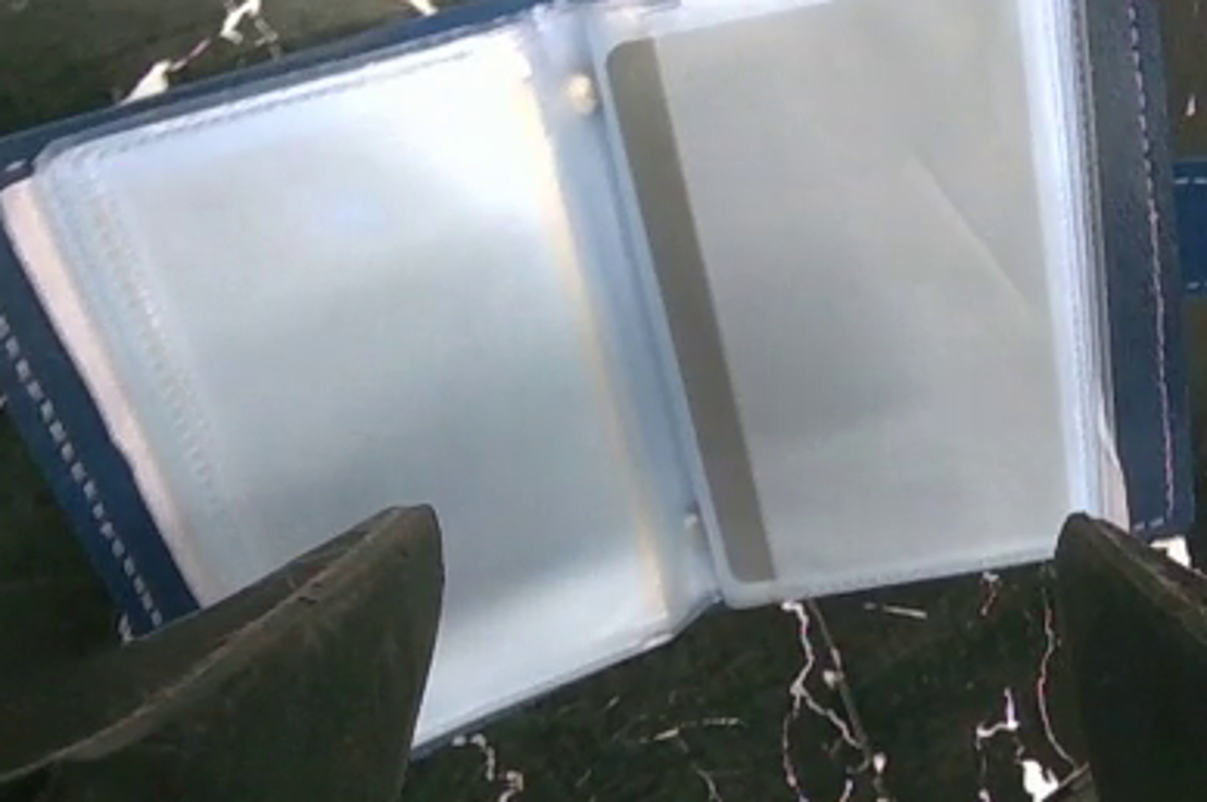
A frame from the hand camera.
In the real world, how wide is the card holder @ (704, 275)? 9.5 cm.
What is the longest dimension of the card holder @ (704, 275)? 14.9 cm.
